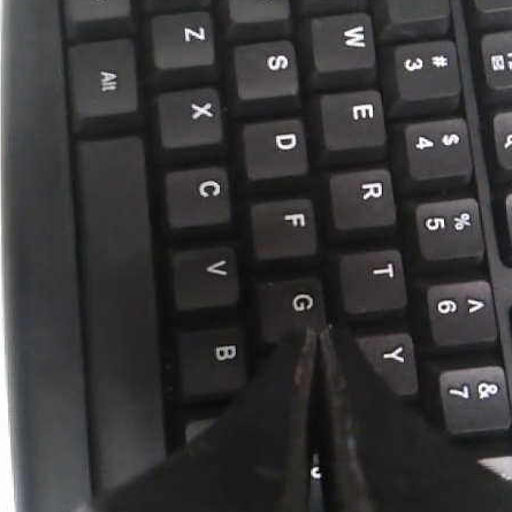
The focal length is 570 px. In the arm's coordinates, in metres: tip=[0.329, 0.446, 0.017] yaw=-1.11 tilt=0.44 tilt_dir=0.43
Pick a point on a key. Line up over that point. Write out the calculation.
Key: pixel (105, 100)
Where the gripper would land: (316, 393)
Gap right in the image ≈ -0.050 m
Gap up in the image ≈ 0.066 m
Image right, in the arm's axes = (cos(yaw), sin(yaw)) = (cos(-1.11), sin(-1.11)) = (0.445, -0.896)
Image up, in the arm's axes = (-sin(yaw), cos(yaw)) = (0.896, 0.445)
Move = gap right × image right + gap up × image up = -0.050 × (0.445, -0.896) + 0.066 × (0.896, 0.445) = (0.037, 0.074) m
Goal = tip + move = (0.329, 0.446) + (0.037, 0.074) = (0.366, 0.520) m
Length of the move = √(0.037² + 0.074²) = 0.083 m
Already lined up (within 0.02 m)? 0.083 ≥ 0.02, so no
